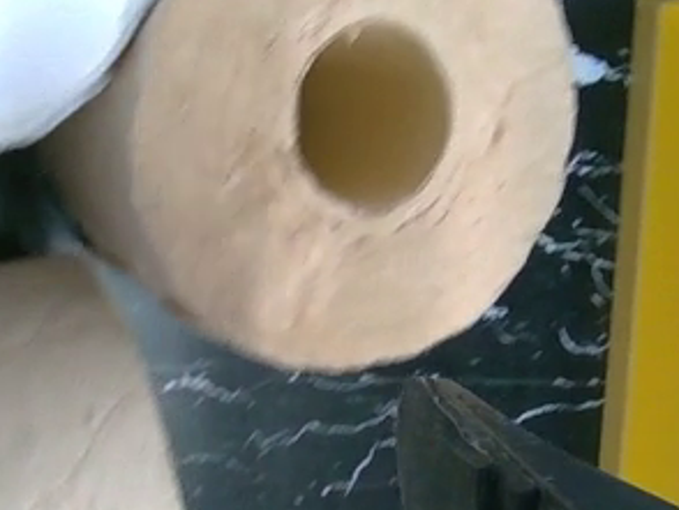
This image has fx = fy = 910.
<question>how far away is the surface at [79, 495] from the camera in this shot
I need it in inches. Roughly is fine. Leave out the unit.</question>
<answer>7</answer>
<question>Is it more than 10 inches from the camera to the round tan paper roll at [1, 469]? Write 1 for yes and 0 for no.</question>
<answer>0</answer>
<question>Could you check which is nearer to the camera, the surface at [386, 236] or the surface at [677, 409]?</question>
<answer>surface at [386, 236]</answer>
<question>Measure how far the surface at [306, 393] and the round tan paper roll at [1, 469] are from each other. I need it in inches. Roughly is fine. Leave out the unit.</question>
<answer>6</answer>
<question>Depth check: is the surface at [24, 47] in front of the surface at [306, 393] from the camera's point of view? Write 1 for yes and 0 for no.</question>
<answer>1</answer>
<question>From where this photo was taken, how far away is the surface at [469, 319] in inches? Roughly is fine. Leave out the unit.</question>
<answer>9</answer>
